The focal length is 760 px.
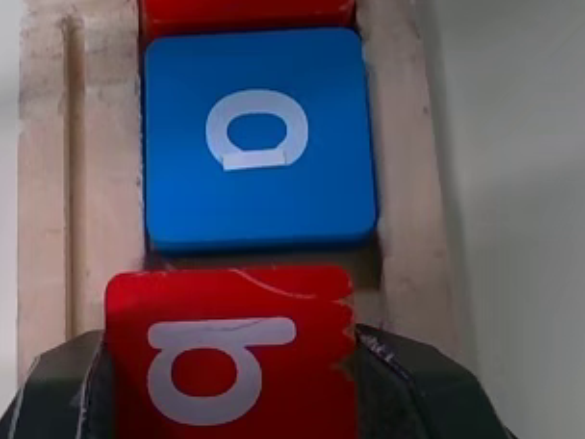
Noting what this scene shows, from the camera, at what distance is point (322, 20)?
0.123m

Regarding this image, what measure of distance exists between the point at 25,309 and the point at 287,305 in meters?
0.046

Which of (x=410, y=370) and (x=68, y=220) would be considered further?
(x=68, y=220)

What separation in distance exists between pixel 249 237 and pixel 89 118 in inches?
1.39

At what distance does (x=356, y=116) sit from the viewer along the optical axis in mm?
119

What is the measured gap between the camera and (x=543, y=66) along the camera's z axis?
0.476 ft

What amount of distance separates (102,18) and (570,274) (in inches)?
3.50

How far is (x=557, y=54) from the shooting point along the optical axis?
0.478 ft

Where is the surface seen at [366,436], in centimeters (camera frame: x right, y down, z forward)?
(0.9, 2.6, 9.1)

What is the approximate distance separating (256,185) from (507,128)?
5.0 centimetres

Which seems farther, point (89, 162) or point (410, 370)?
point (89, 162)

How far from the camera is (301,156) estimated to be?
0.117 m

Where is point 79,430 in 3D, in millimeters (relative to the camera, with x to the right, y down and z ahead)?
(-20, 20, 69)

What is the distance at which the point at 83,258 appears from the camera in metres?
0.118

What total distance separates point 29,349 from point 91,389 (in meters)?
0.043

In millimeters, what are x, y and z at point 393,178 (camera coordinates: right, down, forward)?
(15, -6, 124)

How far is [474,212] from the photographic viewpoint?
13.6 cm

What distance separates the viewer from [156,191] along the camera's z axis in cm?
11.3

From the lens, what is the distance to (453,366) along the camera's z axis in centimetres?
8.3

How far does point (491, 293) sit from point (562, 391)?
19mm
